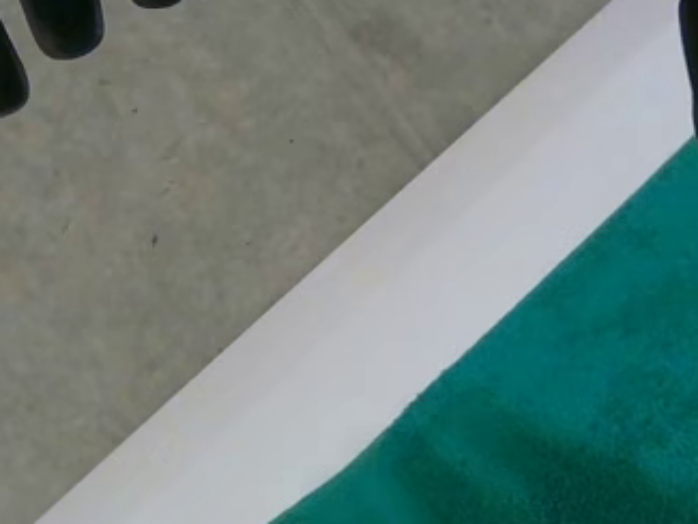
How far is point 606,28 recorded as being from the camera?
2.182 ft

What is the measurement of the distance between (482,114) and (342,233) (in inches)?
6.01

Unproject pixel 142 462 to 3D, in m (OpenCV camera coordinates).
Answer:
(-0.141, 0.138, 0.567)

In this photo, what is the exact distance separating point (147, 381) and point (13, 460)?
11.7 cm

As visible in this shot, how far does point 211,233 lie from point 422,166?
17.9cm

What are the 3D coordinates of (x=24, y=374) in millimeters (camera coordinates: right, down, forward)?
(-245, 85, 623)

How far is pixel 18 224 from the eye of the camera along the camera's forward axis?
2.012 feet

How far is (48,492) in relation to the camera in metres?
0.63

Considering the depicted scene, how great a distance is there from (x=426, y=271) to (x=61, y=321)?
29.1 centimetres

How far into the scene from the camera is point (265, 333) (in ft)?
2.02

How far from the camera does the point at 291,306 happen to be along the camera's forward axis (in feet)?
2.08

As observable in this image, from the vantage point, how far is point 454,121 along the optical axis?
699mm

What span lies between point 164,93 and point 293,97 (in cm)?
9.9

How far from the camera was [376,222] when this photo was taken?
0.66 m

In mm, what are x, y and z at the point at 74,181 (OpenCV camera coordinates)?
(-204, -59, 621)

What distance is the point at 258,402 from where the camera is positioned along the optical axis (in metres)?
0.52

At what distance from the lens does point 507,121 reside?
643 mm

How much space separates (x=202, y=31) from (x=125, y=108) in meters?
0.08
